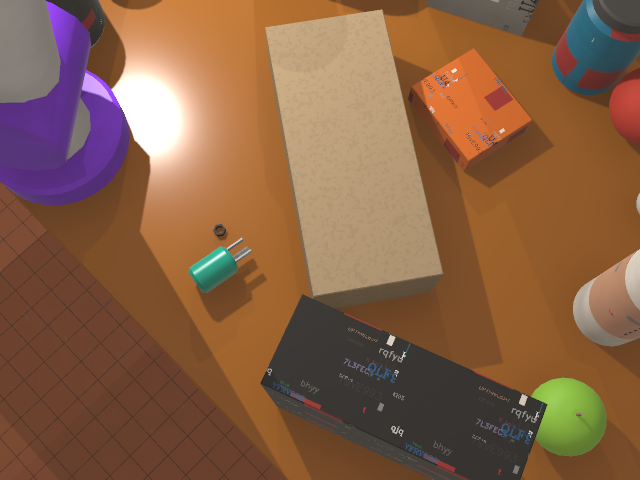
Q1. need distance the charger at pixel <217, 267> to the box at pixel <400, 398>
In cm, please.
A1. The estimated distance from the box at pixel <400, 398> to the charger at pixel <217, 267> is 24.6 cm.

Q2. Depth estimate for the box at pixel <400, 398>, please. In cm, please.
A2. The estimated depth of the box at pixel <400, 398> from the camera is 43.5 cm.

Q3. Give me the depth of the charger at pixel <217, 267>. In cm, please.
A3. From the lens, the charger at pixel <217, 267> is about 63.1 cm away.

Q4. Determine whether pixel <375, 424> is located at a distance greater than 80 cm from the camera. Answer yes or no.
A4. no

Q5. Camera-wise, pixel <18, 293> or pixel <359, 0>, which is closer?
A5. Of pixel <18, 293> and pixel <359, 0>, the camera is closer to pixel <359, 0>.

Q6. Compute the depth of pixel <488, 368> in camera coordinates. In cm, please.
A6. The distance between the lens and pixel <488, 368> is 64.2 cm.

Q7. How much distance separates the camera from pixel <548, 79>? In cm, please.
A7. Measured from the camera, pixel <548, 79> is 71.9 cm away.

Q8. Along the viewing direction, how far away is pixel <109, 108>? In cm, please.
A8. The distance between the lens and pixel <109, 108> is 66.9 cm.

